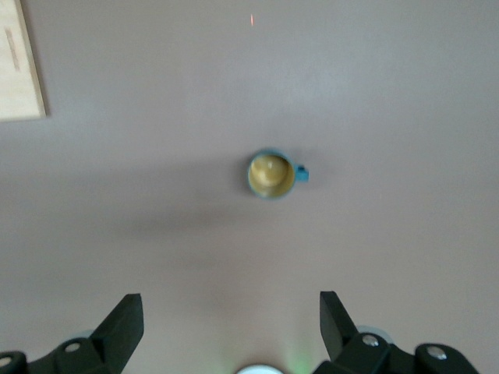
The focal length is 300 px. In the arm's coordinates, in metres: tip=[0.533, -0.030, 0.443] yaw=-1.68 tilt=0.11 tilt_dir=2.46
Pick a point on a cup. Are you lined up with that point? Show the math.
Cup: pixel (273, 173)
Where the gripper would land: (256, 173)
Offset right in the image: about 0.032 m
Offset up in the image: about 0.001 m
Image right, in the arm's axes = (cos(yaw), sin(yaw)) = (cos(-1.68), sin(-1.68)) = (-0.109, -0.994)
Image up, in the arm's axes = (-sin(yaw), cos(yaw)) = (0.994, -0.109)
Move = offset right * image right + offset up * image up = 0.032 * (-0.109, -0.994) + 0.001 * (0.994, -0.109) = (-0.002, -0.032) m
Goal = tip + move = (0.533, -0.030) + (-0.002, -0.032) = (0.531, -0.062) m
Length of the move = sqrt((-0.002)^2 + (-0.032)^2) = 0.032 m
Lined up (within 0.02 m)? 0.032 >= 0.02, so no
